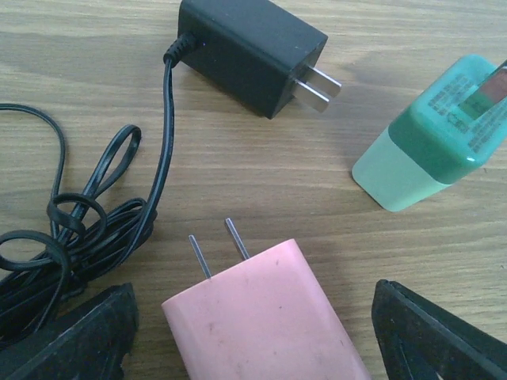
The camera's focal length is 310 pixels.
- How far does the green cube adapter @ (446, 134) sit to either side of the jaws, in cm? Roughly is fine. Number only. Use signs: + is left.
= -5
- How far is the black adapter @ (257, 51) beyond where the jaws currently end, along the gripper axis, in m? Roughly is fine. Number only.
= 0.05
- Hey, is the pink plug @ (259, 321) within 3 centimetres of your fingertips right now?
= yes
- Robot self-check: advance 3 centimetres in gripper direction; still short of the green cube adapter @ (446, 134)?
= no
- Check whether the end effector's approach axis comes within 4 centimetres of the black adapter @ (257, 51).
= no
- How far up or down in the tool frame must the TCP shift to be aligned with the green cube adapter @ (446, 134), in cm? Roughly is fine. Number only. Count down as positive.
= -5
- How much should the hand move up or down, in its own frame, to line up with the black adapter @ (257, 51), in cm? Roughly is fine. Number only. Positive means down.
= -7
